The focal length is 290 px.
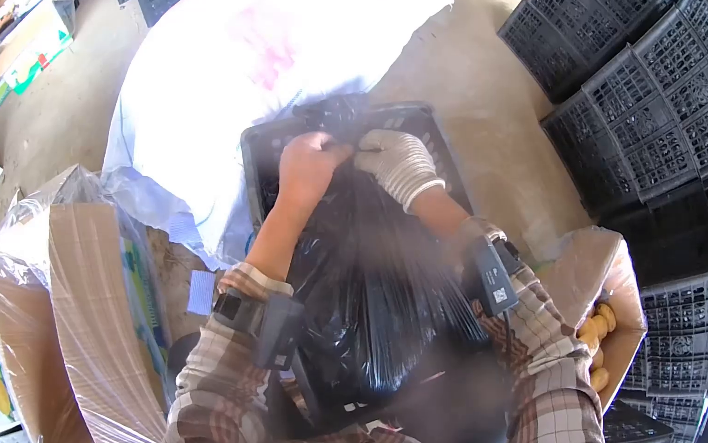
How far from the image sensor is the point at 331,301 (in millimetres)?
368

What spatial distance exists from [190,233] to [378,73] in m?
0.604

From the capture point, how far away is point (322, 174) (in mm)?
314

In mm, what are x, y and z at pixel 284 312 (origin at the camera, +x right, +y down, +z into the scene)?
(-59, 77, 231)

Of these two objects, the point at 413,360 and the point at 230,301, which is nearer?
the point at 230,301

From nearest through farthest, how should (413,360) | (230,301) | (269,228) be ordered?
(230,301) < (269,228) < (413,360)

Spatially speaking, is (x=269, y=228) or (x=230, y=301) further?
(x=269, y=228)

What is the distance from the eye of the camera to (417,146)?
0.309m

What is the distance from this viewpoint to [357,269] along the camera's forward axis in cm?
36.9

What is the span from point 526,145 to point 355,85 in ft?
2.706

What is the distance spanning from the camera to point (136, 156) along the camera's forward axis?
42.3 centimetres

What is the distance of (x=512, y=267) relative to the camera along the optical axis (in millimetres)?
252

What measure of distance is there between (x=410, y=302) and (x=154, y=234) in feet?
2.099

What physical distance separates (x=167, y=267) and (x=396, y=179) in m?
0.607

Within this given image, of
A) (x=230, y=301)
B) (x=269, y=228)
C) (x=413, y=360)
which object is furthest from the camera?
(x=413, y=360)

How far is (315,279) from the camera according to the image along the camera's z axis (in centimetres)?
39.6

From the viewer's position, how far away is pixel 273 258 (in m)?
0.287

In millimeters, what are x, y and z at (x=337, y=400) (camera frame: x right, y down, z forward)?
(-22, 264, 363)

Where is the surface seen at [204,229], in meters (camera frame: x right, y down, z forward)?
(-0.276, 0.012, 0.478)

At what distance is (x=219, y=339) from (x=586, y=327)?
768 millimetres

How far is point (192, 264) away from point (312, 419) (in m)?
0.479

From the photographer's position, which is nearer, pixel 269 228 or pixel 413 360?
pixel 269 228

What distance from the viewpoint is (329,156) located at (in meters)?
0.322
